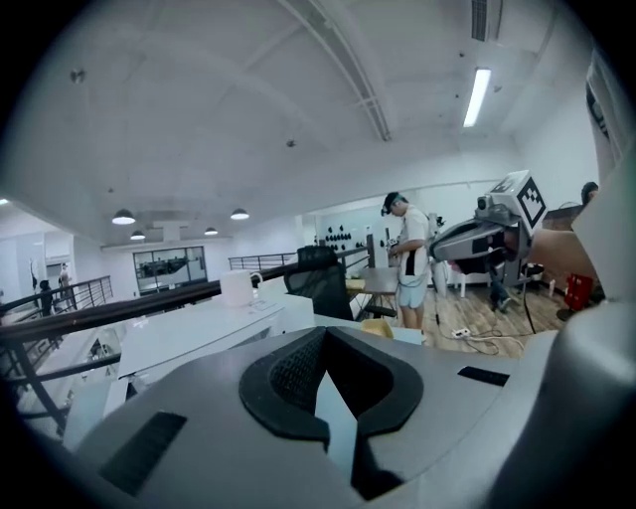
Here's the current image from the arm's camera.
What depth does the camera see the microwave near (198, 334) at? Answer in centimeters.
22.2 centimeters
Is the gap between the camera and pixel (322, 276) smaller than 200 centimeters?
Yes
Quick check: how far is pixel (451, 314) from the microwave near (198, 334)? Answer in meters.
2.798 meters
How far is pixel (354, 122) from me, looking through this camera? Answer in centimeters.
258.1 centimeters
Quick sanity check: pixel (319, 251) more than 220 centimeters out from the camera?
No
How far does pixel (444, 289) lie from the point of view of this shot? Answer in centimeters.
143.9 centimeters
